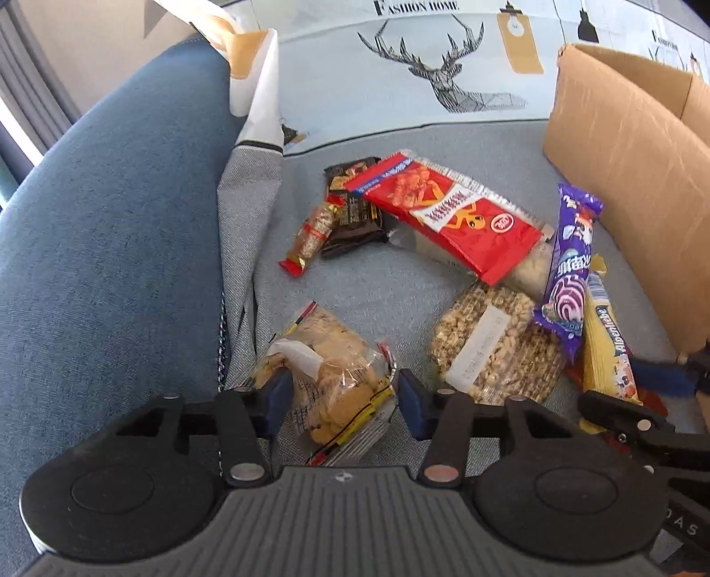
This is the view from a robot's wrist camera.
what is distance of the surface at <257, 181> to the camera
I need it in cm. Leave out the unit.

23.5

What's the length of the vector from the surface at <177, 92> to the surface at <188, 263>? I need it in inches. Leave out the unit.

6.8

